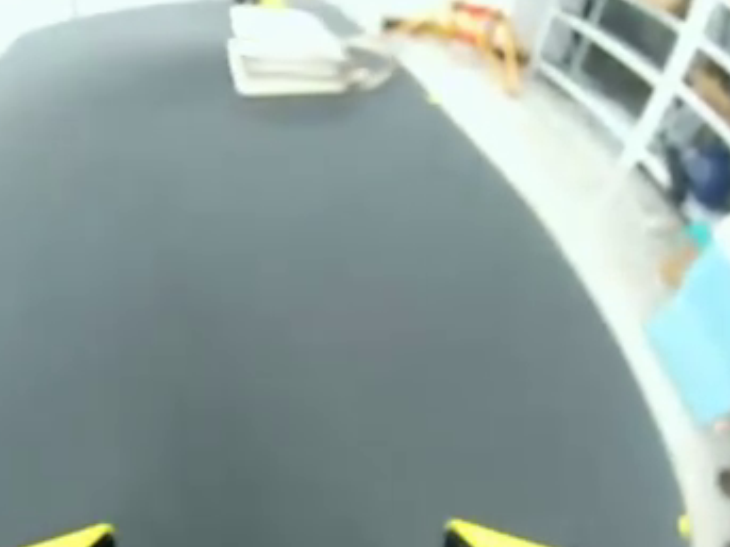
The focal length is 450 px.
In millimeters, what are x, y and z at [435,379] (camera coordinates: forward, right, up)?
(300, 49, -70)

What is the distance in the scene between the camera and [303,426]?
0.257m

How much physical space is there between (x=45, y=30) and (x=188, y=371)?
91.4cm

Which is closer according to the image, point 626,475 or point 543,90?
point 626,475

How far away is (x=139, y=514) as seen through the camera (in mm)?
197

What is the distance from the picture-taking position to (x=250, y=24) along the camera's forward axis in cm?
56.0

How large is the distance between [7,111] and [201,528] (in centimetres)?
59.2

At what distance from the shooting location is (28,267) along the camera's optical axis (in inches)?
11.38

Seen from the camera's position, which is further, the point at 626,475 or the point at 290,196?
the point at 290,196

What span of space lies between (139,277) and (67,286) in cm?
5.8

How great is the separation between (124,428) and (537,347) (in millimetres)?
305

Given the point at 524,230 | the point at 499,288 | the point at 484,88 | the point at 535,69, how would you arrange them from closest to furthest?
the point at 499,288 < the point at 524,230 < the point at 484,88 < the point at 535,69

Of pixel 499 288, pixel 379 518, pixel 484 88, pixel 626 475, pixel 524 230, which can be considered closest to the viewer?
pixel 379 518

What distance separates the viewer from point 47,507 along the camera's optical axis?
0.182 m

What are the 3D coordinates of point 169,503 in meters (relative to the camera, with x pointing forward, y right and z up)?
(0.206, -0.105, -0.124)

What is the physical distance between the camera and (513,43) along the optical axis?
3125 mm

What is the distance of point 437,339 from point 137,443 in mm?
215

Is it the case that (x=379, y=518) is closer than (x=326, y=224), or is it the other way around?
(x=379, y=518)

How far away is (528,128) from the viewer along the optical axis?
8.307 feet

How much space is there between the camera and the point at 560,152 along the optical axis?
8.035 ft

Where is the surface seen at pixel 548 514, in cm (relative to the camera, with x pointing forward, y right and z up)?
(25.3, 12.9, -14.9)

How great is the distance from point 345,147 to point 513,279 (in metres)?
0.216

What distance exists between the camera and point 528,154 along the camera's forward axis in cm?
230.3
